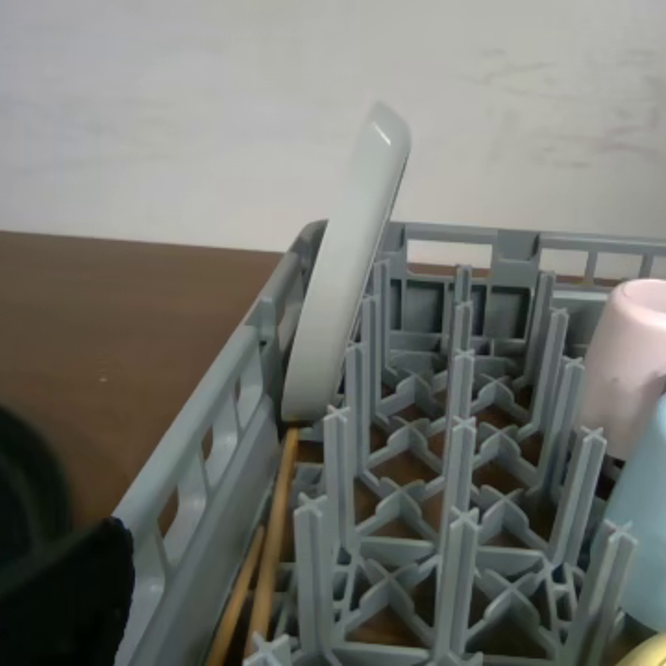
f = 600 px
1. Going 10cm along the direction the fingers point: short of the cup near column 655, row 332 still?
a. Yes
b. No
a
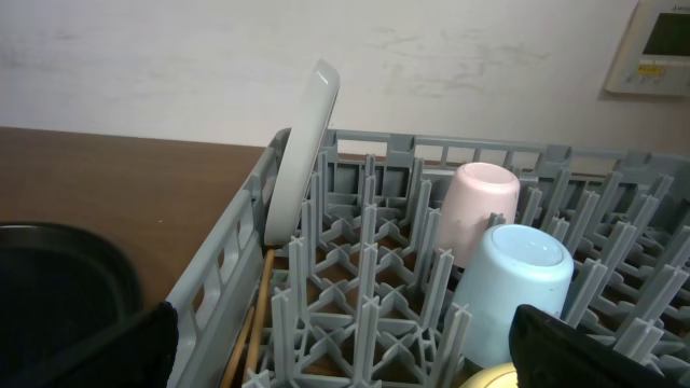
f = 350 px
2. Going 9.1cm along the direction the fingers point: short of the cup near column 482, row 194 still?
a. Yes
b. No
a
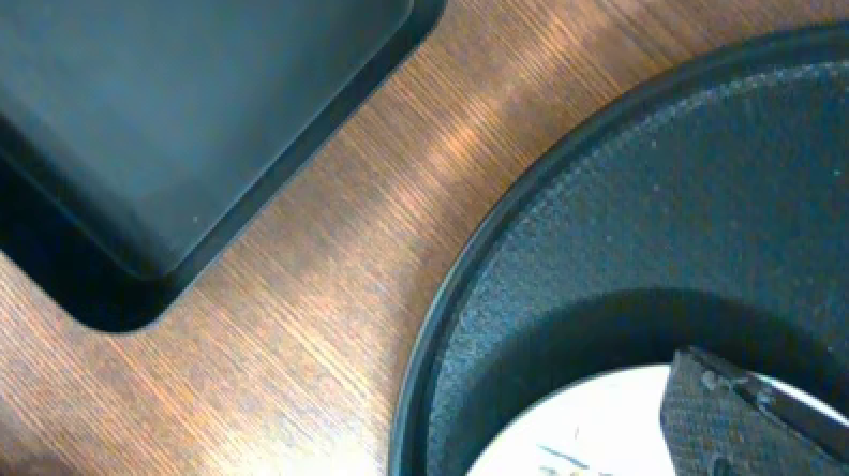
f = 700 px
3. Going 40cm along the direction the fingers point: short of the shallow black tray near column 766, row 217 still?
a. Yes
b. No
b
